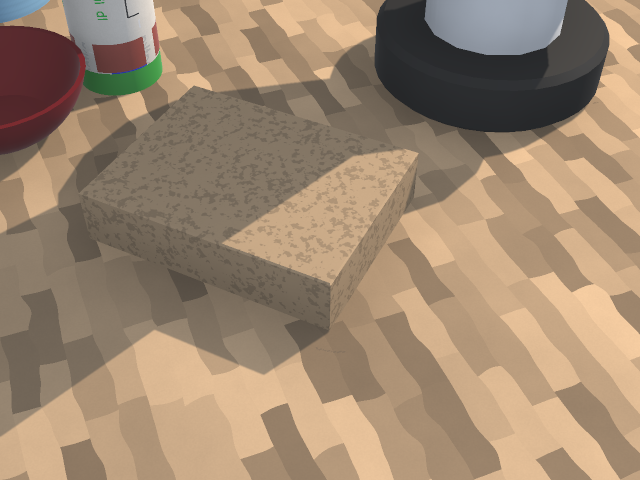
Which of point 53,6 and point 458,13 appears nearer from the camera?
point 458,13

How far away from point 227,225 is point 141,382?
7.8 cm

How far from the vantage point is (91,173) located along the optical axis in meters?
0.456

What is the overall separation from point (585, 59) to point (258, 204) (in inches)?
8.36

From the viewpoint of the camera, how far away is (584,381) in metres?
0.359

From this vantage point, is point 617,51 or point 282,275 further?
point 617,51

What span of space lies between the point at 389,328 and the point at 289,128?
120mm

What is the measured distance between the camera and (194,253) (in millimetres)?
387

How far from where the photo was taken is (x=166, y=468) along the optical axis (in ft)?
1.078

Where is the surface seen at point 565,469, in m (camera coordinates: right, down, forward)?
(0.095, 0.089, 0.329)

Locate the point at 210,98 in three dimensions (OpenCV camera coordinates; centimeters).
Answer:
(-5.8, -7.5, 45.3)

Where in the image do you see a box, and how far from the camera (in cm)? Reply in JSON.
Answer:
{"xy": [254, 202], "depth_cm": 39.3}

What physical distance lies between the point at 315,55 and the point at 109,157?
15.3cm

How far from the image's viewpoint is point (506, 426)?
34.3cm

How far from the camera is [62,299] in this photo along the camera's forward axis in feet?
1.283

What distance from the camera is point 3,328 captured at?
14.90 inches

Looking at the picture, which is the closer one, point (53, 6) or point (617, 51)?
point (617, 51)

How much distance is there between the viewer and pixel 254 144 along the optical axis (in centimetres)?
42.5
